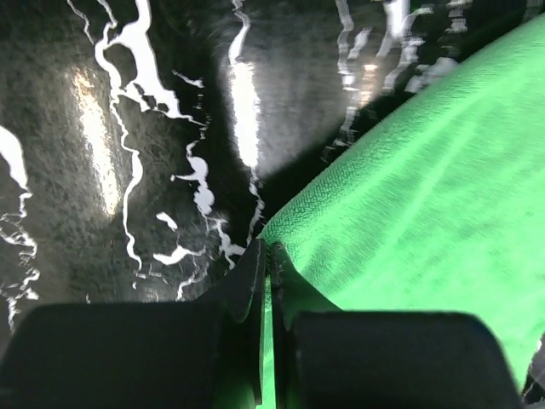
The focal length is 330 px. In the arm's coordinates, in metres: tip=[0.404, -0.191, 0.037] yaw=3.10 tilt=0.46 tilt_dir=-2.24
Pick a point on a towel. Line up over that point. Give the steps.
Towel: pixel (424, 219)
Going straight down, the gripper lands at: (258, 226)
Offset right in the picture ≈ 0.092 m
Offset up in the picture ≈ -0.003 m
Picture right, in the arm's axes = (cos(yaw), sin(yaw)) = (cos(3.10), sin(3.10)) = (-0.999, 0.042)
Picture up, in the arm's axes = (-sin(yaw), cos(yaw)) = (-0.042, -0.999)
Move = offset right · picture right + offset up · picture up = 0.092 · (-0.999, 0.042) + (-0.003) · (-0.042, -0.999) = (-0.092, 0.007) m
New position = tip + move = (0.404, -0.191) + (-0.092, 0.007) = (0.312, -0.184) m
Length of the move = √((-0.092)² + 0.007²) = 0.092 m
Lined up already (within 0.02 m)? 0.092 ≥ 0.02, so no
